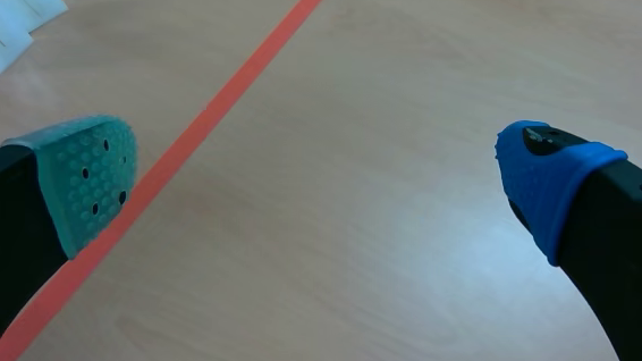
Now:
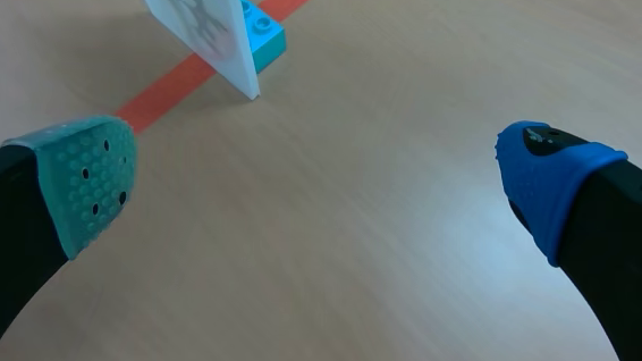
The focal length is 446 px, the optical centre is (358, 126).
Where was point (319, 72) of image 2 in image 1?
[268, 131]
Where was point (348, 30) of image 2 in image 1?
[282, 99]
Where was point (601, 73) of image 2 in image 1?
[450, 91]
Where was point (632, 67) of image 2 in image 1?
[469, 84]
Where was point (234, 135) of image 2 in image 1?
[220, 184]
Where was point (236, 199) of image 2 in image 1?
[232, 223]
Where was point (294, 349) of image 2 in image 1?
[291, 304]
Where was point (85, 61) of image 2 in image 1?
hidden
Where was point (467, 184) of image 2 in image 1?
[379, 179]
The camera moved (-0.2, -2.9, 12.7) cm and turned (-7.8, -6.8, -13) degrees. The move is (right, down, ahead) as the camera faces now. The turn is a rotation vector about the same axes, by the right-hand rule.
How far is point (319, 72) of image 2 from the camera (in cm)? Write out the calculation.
Match in image 1: (268, 131)
Lens distortion: small
Without the rotation = (268, 131) rotated by (7.8, 6.8, 13) degrees = (329, 56)
Parallax in y = 56 - 72 = -16 px
Pixels from centre = 56 - 126 = -70 px
Depth = (focal length · move down - pixels from centre · move ahead) / parallax = (446 · (-2.9) - (-70) · 12.7) / (-16) = (-1293.4 - (-889)) / (-16) = -404.4 / (-16) = 25.3 cm
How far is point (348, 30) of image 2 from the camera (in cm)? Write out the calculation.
Match in image 1: (282, 99)
Lens distortion: small
Without the rotation = (282, 99) rotated by (7.8, 6.8, 13) degrees = (349, 28)
Parallax in y = 28 - 30 = -2 px, too small to triangulate
Depth ≈ 27.3 cm
